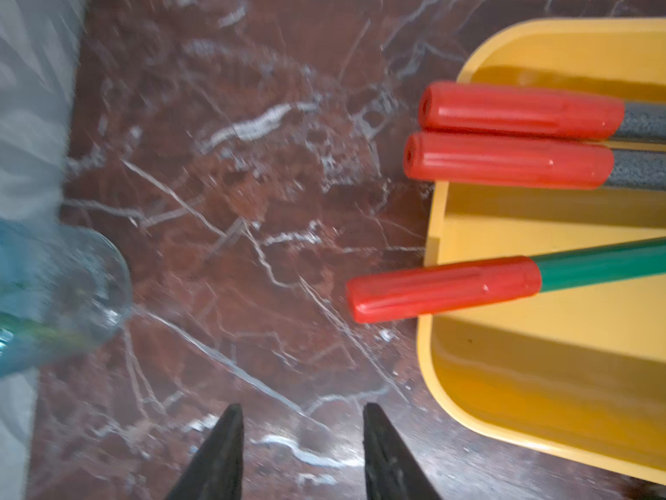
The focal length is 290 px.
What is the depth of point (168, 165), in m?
0.30
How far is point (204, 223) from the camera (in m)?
0.29
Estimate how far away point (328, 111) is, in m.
0.28
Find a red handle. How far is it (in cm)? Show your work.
Pixel: (401, 294)
Edges: (348, 302), (539, 273)
Span in pixels = sqrt((539 - 348)^2 + (302 - 273)^2) = 193 px
Actual span ≈ 11.1 cm
Depth = focal length * actual span / span in pixels = 290 * 11.1 / 193 = 16.7 cm
